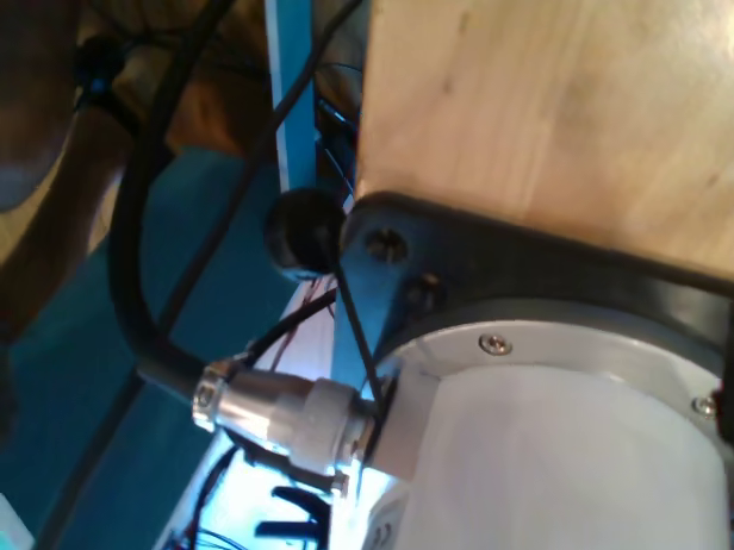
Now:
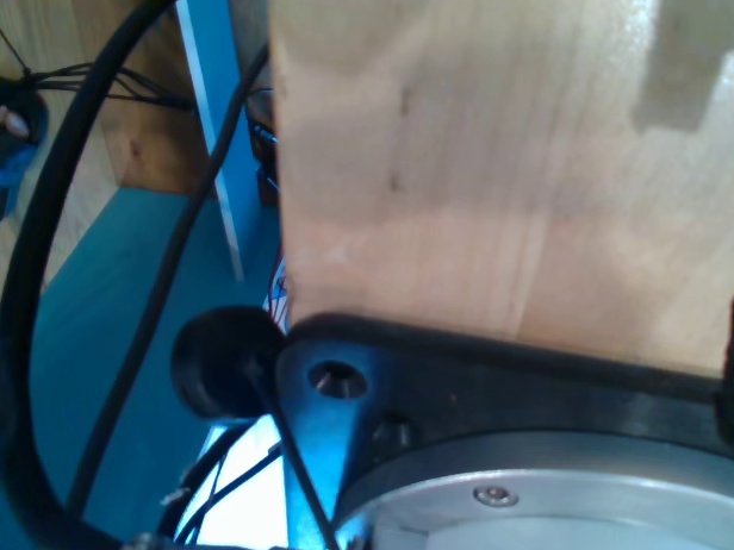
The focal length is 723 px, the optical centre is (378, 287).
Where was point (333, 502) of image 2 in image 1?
[373, 349]
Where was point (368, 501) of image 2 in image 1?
[400, 346]
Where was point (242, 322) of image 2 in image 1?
[318, 199]
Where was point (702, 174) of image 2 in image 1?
[663, 96]
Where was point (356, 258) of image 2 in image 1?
[412, 146]
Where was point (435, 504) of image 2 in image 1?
[449, 350]
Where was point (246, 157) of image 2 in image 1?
[307, 125]
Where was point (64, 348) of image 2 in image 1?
hidden
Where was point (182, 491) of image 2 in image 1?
[248, 353]
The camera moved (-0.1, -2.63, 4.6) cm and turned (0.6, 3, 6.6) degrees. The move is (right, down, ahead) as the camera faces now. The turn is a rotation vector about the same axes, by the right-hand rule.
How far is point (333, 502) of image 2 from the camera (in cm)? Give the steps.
Match in image 1: (373, 349)
Lens distortion: small
Without the rotation = (373, 349) rotated by (-0.6, -3, -6.6) degrees = (343, 359)
Disparity in y = 359 − 502 = -143 px
Pixels from centre = 359 − 287 = 72 px
Depth = (focal length × move down − pixels from centre × move ahead) ÷ disparity = (723 × (-2.63) − 72 × 4.6) ÷ (-143) = (-1901.49 − 331.2) ÷ (-143) = -2232.69 ÷ (-143) = 15.6 cm
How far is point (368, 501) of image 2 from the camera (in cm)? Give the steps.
Match in image 1: (400, 346)
Lens distortion: small
Without the rotation = (400, 346) rotated by (-0.6, -3, -6.6) degrees = (369, 353)
Disparity in y = 353 − 501 = -148 px
Pixels from centre = 353 − 287 = 66 px
Depth = (focal length × move down − pixels from centre × move ahead) ÷ disparity = (723 × (-2.63) − 66 × 4.6) ÷ (-148) = (-1901.49 − 303.6) ÷ (-148) = -2205.09 ÷ (-148) = 14.9 cm
